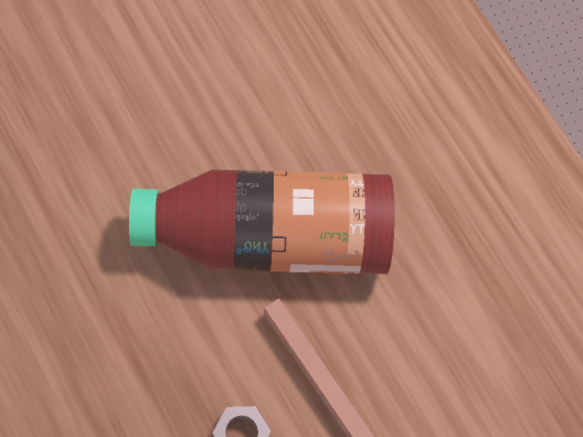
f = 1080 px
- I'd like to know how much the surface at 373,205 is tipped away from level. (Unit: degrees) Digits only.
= 3
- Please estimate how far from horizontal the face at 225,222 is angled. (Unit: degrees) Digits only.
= 20
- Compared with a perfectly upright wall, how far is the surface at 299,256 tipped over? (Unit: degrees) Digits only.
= 30
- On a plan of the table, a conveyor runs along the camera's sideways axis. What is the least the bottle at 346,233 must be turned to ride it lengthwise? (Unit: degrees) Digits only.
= 1
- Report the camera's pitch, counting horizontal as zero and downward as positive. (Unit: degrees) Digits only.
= 72
